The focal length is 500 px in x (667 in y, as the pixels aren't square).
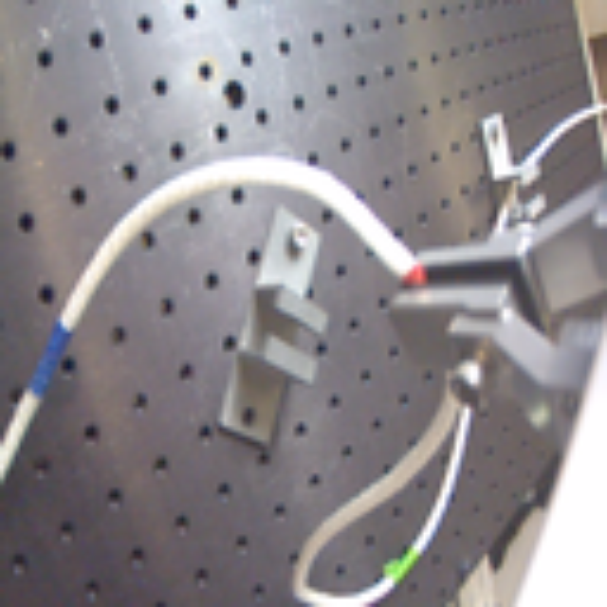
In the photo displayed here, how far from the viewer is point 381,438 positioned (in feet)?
0.97

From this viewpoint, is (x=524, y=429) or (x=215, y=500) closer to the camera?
(x=215, y=500)

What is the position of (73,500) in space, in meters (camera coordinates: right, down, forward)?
(-0.101, 0.063, 0.193)

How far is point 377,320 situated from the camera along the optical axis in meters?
0.29

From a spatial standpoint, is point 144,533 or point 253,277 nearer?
point 144,533

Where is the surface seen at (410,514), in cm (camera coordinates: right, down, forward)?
(6.7, 10.2, 31.1)

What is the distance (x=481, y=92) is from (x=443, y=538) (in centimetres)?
25.2

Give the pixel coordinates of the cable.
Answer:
[225,173]

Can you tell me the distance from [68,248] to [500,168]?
30.7cm

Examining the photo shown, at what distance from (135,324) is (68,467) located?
5.5 centimetres

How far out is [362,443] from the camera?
286mm

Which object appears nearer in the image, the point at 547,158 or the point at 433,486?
the point at 433,486

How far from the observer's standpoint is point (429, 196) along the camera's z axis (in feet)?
1.04

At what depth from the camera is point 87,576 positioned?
0.20 m

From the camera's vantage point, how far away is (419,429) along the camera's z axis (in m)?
0.32

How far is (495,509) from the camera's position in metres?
0.37

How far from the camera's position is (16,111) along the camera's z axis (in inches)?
7.02

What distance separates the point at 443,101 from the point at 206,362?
0.22m
